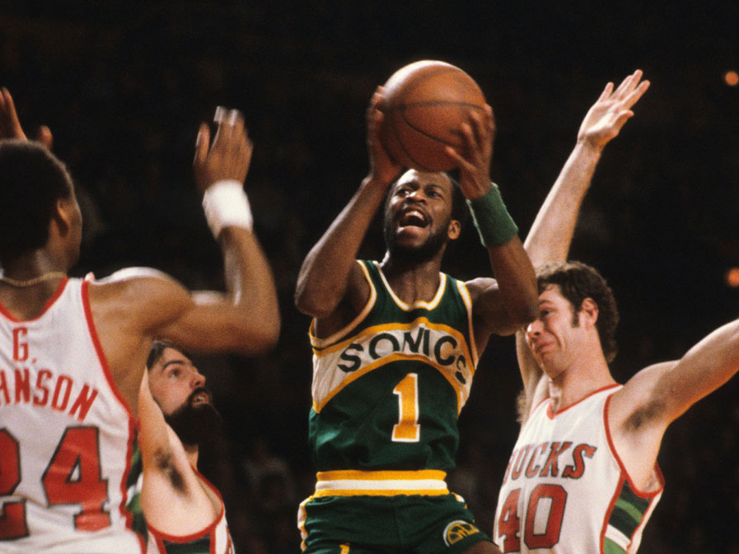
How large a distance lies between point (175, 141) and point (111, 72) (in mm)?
1126

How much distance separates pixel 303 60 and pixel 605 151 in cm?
406

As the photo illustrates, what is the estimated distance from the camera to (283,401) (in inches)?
696

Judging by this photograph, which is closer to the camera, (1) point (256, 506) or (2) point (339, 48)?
(1) point (256, 506)

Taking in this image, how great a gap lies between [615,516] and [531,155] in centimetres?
1585

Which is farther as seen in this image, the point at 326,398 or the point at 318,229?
the point at 318,229

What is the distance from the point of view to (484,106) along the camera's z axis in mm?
7276

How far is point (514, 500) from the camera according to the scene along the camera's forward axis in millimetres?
8068

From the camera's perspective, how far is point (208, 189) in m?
5.63

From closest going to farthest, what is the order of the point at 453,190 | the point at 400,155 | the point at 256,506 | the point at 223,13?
the point at 400,155 < the point at 453,190 < the point at 256,506 < the point at 223,13

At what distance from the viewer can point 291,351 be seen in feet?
59.2

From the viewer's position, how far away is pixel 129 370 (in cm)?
526

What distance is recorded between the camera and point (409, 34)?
24.6 metres

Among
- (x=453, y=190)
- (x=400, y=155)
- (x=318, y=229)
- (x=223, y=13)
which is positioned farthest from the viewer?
(x=223, y=13)

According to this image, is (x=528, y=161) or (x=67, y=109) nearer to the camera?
(x=67, y=109)

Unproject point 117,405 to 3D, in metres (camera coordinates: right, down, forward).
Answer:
(-0.62, 0.32, 5.17)

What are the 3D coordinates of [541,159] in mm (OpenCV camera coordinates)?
(1939, -1327, 23478)

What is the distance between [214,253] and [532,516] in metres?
10.4

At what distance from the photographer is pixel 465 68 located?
25.3 meters

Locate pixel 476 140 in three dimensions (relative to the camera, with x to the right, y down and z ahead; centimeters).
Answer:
(35, -45, 688)

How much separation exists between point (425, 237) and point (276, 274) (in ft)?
32.7

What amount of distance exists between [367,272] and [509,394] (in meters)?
11.8

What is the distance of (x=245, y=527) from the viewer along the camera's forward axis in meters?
15.4
